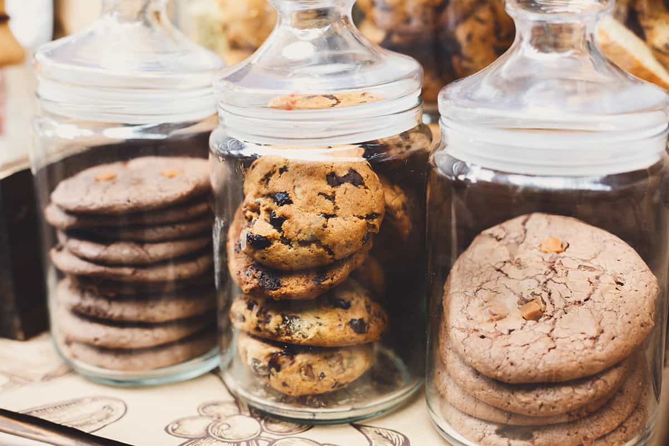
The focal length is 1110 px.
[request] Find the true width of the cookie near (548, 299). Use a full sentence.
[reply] Side to side, the width of the cookie near (548, 299) is about 9.3 centimetres.
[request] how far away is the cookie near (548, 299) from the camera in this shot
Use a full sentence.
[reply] Measured from the camera, the cookie near (548, 299) is 47.9 centimetres away.
